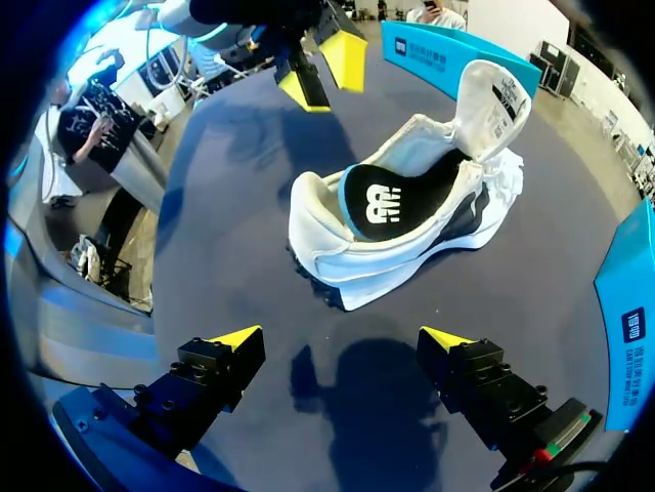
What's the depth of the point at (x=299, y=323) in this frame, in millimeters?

approx. 199 mm

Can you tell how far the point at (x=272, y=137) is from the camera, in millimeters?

approx. 322 mm

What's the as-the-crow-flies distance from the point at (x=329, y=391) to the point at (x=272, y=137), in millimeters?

approx. 376 mm

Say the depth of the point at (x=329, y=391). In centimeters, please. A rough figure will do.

approx. 17 cm

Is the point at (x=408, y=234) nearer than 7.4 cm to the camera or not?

no

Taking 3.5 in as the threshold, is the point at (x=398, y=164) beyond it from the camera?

yes

